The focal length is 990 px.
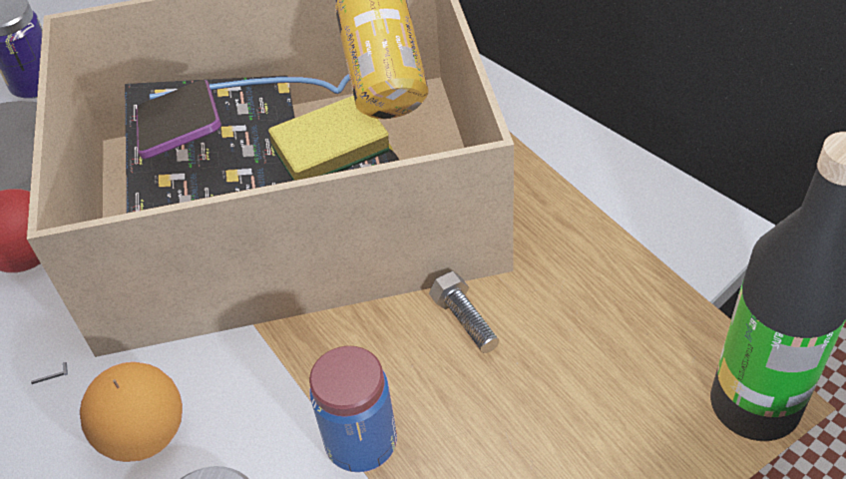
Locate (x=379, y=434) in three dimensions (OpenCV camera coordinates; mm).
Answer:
(-35, 155, 783)

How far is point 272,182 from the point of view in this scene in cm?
94.8

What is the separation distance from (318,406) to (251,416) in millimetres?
126

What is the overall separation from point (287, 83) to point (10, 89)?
0.35 meters

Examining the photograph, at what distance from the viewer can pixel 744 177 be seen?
4.513 feet

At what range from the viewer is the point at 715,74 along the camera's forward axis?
1.30 m

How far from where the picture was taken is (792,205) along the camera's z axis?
1.34 m

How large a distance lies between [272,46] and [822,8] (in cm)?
62.3

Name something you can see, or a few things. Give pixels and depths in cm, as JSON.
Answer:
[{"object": "phone", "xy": [176, 119], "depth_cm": 91.0}, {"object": "jar", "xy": [353, 408], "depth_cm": 74.3}]

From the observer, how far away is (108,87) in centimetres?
104.9

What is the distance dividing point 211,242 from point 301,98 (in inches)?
12.92

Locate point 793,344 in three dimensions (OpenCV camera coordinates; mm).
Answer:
(266, 76, 708)

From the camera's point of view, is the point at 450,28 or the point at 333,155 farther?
the point at 450,28

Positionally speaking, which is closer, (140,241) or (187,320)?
(140,241)

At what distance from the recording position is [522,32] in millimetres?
1552

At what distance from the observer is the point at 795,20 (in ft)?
3.81

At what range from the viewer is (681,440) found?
82.0cm

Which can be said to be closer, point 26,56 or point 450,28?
point 450,28
